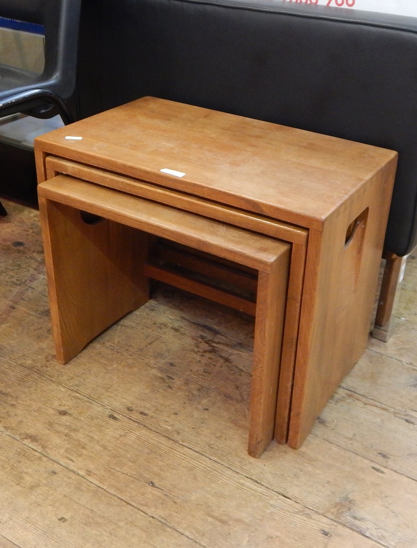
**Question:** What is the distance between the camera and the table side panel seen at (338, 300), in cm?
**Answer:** Around 159.9 centimeters

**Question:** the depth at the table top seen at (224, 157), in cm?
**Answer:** Around 158.9 centimeters

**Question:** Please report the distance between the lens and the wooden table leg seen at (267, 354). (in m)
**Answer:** Around 1.516 meters

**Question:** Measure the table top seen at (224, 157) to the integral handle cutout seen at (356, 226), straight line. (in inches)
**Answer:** Around 10.3 inches

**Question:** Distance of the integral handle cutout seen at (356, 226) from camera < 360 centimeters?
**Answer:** Yep

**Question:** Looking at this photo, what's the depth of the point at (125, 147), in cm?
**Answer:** Around 161.3 centimeters

